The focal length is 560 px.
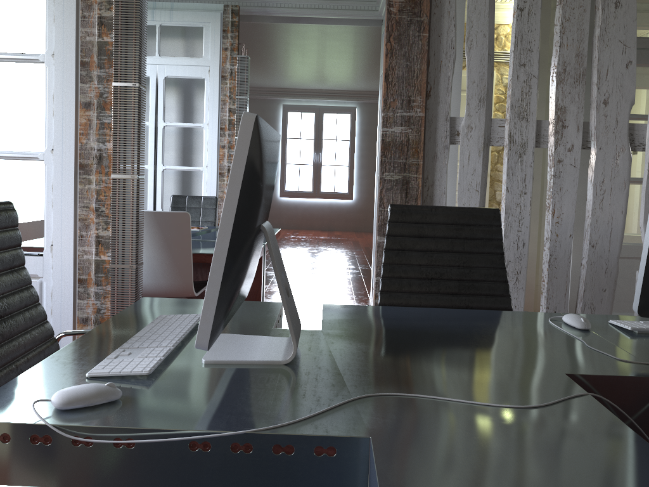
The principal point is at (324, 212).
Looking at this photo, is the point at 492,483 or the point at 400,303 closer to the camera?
the point at 492,483

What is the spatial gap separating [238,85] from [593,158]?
3830 mm

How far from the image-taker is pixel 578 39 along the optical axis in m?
2.37

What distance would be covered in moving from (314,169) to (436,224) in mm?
10000

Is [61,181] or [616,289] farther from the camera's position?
[616,289]

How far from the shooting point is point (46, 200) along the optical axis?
251cm

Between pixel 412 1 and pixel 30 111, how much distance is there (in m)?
1.73

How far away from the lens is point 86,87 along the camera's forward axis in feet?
8.05

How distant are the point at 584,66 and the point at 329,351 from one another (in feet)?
6.01

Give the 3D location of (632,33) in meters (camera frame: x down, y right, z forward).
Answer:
(-0.75, 1.30, 2.37)

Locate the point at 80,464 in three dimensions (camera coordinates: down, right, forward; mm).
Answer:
(372, -360, 828)

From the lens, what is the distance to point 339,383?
103cm

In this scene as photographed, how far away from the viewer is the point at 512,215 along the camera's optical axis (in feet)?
7.93

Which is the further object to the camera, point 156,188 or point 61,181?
point 156,188

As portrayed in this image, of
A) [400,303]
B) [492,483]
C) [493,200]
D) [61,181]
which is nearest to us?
[492,483]

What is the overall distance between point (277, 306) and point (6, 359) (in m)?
0.69

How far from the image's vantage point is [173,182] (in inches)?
235

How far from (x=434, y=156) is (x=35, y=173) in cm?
177

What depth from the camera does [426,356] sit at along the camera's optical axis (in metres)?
1.21

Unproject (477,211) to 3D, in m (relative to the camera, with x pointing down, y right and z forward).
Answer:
(0.00, 0.57, 2.09)

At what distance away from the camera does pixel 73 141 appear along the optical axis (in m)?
2.48

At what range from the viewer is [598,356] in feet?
4.14

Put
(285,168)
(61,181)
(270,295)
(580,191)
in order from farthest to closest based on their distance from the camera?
(285,168) > (270,295) > (580,191) > (61,181)
